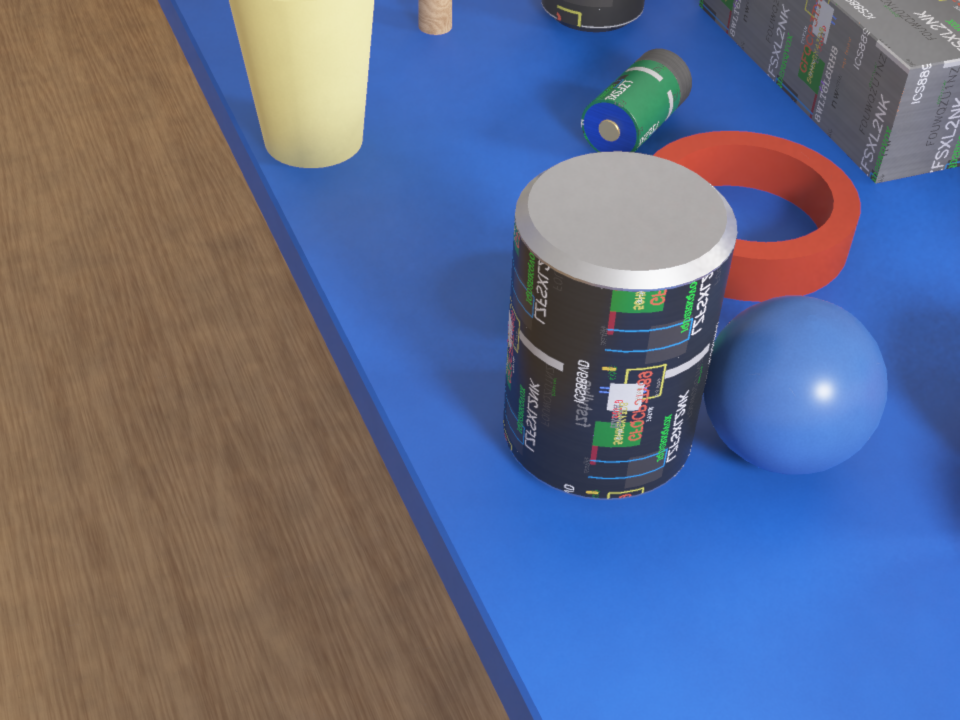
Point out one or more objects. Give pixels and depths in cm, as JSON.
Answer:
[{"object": "ball", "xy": [795, 385], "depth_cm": 42.3}, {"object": "can", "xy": [612, 320], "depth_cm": 39.0}]

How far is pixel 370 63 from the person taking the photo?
68.1cm

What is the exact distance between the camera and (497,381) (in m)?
0.50

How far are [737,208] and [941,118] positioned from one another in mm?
109

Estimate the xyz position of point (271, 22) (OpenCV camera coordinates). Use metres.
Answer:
(-0.093, -0.150, 0.544)

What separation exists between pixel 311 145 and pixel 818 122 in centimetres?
26.6

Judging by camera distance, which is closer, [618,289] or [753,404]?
[618,289]

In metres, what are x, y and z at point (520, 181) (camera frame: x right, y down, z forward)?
(0.020, -0.088, 0.603)

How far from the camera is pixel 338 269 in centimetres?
55.0

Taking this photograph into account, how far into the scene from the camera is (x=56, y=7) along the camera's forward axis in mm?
2103

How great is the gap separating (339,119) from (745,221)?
7.93 inches

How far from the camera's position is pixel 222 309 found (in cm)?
154.7

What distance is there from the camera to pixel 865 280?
1.818 feet

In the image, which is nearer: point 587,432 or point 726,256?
point 726,256

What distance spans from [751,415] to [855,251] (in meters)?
0.17

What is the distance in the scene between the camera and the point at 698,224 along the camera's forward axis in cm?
39.9

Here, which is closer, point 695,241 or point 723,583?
point 695,241

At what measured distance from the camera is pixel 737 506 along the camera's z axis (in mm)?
456
